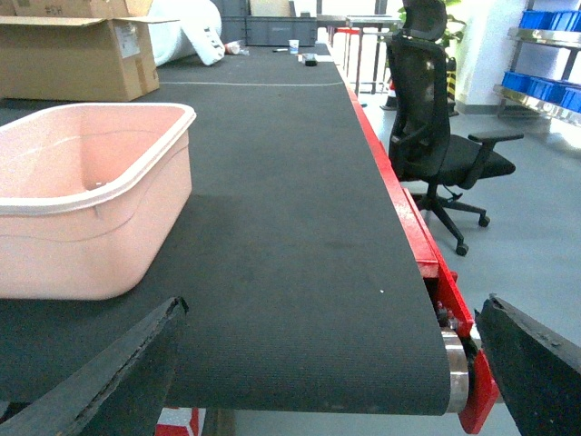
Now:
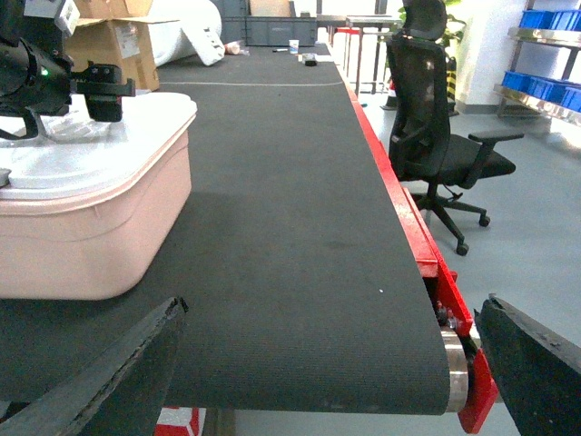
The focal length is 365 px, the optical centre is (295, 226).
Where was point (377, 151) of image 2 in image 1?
[377, 151]
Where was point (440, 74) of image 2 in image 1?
[440, 75]
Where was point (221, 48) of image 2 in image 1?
[220, 48]
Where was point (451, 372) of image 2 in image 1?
[452, 373]
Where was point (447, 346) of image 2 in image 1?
[447, 347]
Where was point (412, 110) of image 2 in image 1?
[412, 110]
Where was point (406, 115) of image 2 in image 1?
[406, 116]
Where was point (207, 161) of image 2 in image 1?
[207, 161]
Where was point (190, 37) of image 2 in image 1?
[190, 37]
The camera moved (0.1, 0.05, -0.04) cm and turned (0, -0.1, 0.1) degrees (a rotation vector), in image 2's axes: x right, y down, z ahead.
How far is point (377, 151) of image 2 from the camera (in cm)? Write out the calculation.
Same point in image 1: (377, 151)
Lens distortion: small
Corrected for the turn = (377, 151) rotated by (0, 0.1, -0.1) degrees = (378, 151)
Disparity in x = 378 - 377 = 1 px, too small to triangulate
Depth by eye: about 83.8 cm
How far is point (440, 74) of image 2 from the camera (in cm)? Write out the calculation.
Same point in image 1: (440, 75)
Lens distortion: small
Corrected for the turn = (440, 75) rotated by (0, 0.1, -0.1) degrees = (440, 75)
Disparity in y = 75 - 74 = 1 px, too small to triangulate
Depth by eye: about 141.6 cm
